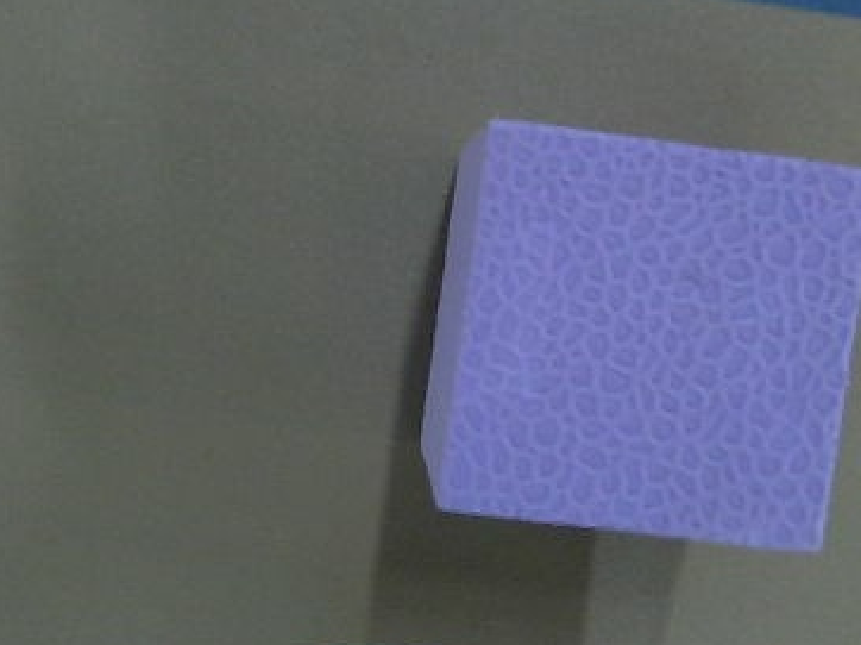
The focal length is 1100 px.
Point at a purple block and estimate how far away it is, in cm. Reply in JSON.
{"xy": [650, 312], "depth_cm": 16.7}
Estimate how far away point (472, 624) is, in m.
0.23
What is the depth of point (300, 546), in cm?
22.9
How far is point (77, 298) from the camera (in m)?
0.22
